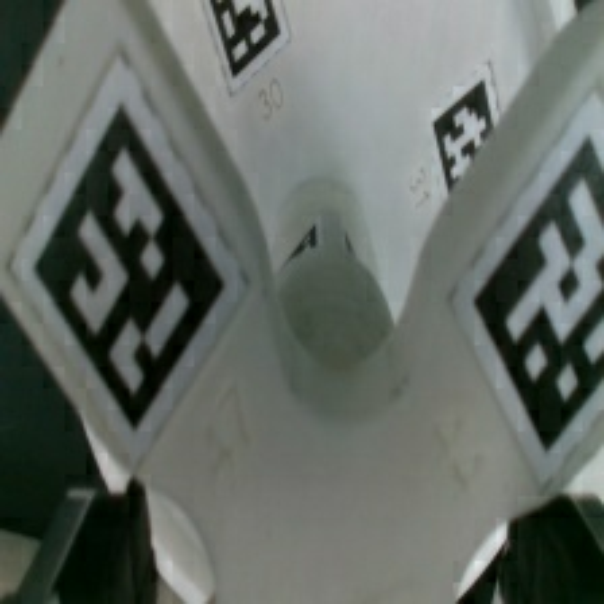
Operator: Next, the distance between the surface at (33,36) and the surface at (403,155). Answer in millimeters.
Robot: 142 millimeters.
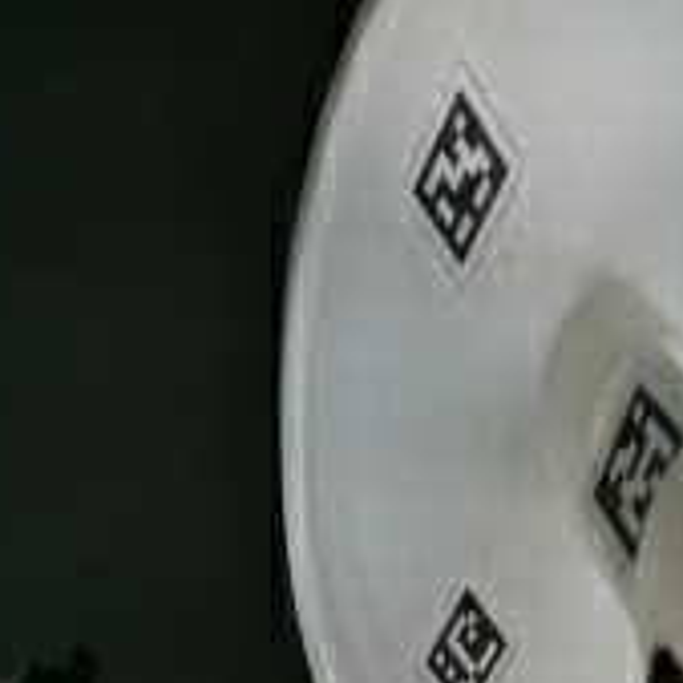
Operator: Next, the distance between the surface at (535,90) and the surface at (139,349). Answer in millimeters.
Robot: 118 millimeters.
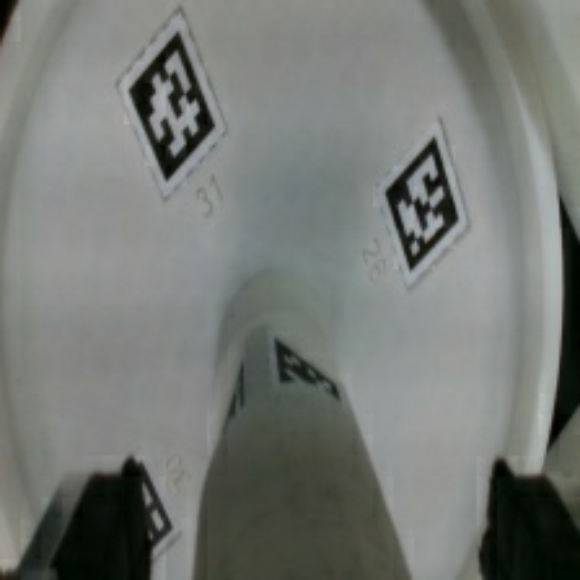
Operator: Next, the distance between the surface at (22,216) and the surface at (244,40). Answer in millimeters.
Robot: 80 millimeters.
